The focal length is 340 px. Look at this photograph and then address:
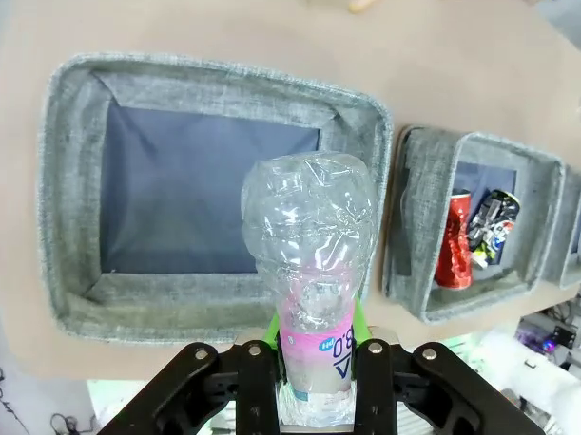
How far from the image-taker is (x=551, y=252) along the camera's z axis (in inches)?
19.66

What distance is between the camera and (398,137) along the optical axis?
1.255 ft

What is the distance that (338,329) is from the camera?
4.19 inches

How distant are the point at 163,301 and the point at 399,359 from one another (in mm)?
273

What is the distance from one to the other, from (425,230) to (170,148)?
0.263 metres

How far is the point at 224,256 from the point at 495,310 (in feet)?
1.641

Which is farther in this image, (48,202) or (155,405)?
(48,202)

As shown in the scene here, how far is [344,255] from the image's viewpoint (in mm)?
99

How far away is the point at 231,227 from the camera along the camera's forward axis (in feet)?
1.107

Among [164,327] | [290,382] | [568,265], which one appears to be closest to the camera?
[290,382]

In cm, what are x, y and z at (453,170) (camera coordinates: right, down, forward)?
(15.7, -4.6, 30.7)

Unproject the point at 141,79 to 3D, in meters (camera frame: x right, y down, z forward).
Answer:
(-0.130, -0.120, 0.264)

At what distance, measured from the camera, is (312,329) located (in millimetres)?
104

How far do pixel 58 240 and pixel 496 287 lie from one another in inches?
21.76

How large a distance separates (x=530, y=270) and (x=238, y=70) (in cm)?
52.1

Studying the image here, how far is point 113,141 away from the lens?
27.9cm

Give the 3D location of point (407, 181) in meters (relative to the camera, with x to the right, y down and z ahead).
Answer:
(0.128, -0.039, 0.363)

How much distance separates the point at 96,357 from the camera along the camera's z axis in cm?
32.3

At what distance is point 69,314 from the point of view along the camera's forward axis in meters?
0.250

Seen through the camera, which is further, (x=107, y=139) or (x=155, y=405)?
(x=107, y=139)

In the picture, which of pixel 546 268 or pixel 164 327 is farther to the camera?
pixel 546 268

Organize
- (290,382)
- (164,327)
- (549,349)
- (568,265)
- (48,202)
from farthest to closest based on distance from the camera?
(549,349)
(568,265)
(164,327)
(48,202)
(290,382)

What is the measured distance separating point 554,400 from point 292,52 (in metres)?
0.843
